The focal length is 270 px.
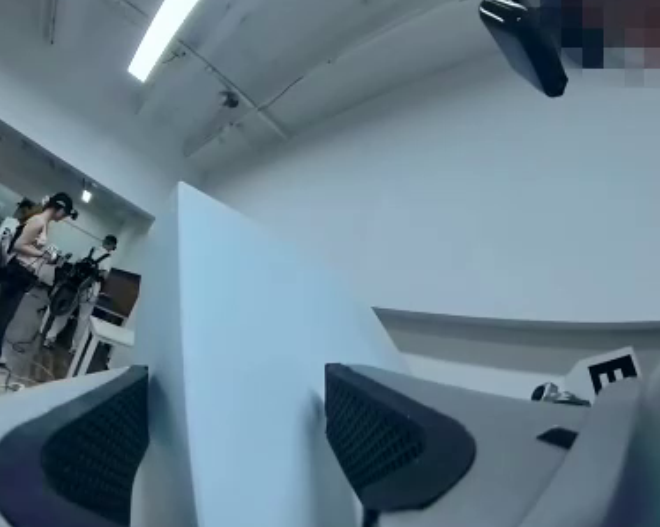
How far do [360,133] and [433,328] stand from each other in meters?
1.383

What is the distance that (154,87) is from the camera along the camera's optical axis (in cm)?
206.5

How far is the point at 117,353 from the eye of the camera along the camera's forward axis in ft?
8.461

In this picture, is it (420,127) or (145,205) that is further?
(145,205)

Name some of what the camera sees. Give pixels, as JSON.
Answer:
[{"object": "folder", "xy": [242, 390]}]

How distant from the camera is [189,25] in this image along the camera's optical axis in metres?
1.471

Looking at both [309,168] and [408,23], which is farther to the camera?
[309,168]

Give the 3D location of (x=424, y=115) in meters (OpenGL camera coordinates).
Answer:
(0.639, 0.897, -1.590)

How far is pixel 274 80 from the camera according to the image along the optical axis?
6.857 feet

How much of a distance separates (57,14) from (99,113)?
4.413 feet

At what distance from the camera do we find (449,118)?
4.831 ft

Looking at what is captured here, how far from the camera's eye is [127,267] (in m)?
3.457

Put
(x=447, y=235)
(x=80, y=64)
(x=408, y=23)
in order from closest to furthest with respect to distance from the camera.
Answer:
(x=447, y=235)
(x=408, y=23)
(x=80, y=64)

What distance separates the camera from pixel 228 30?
162.6 centimetres

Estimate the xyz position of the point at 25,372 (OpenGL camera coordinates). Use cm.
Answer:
(-251.5, -110.5, -127.6)

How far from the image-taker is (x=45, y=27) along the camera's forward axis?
115.2 cm

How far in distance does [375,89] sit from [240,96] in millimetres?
1119

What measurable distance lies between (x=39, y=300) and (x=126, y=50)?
482.3 centimetres
